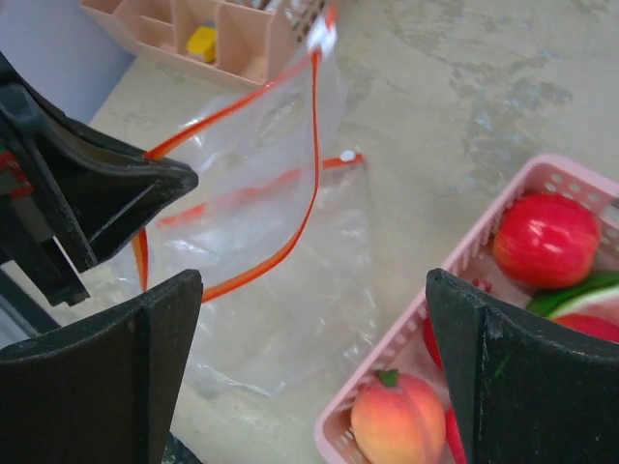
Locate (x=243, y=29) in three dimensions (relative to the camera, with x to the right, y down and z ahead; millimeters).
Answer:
(-93, -266, 483)

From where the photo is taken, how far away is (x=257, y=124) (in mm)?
489

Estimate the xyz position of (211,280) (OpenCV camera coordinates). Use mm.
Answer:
(-122, 51, 444)

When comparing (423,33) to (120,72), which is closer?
(423,33)

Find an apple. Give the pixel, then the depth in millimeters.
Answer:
(546, 240), 284 millimeters

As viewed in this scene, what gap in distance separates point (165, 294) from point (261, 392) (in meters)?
0.309

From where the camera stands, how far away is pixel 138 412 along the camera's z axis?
9.7cm

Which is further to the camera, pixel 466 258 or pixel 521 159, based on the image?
pixel 521 159

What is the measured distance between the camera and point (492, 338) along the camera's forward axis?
94 millimetres

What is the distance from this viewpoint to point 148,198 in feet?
0.700

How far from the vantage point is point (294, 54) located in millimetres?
480

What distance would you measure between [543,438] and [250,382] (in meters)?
0.358

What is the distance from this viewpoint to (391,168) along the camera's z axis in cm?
42.3

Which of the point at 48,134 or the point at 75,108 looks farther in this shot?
the point at 75,108

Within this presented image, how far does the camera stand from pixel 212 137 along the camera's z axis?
503 mm

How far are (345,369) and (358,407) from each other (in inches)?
3.00

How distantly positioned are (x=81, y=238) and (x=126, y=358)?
0.110 m

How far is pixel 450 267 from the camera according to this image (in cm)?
29.7
